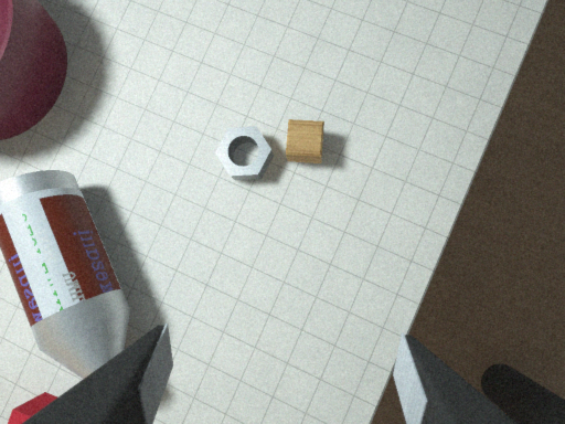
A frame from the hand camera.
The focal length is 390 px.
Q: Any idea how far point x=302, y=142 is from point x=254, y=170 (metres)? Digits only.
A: 0.043
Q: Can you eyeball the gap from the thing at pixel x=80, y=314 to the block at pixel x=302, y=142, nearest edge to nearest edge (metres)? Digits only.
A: 0.158
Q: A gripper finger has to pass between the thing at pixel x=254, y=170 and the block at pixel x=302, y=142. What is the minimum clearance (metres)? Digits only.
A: 0.012
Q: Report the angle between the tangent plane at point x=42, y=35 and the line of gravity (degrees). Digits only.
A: 6
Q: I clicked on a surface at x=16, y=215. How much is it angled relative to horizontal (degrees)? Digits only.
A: 5
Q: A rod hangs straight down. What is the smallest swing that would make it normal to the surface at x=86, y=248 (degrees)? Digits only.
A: 68
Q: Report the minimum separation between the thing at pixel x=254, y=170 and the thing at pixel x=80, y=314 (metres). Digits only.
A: 0.110
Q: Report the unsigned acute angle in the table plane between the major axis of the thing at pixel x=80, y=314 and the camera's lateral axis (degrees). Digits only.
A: 64
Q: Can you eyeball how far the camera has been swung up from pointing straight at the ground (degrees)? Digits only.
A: 7
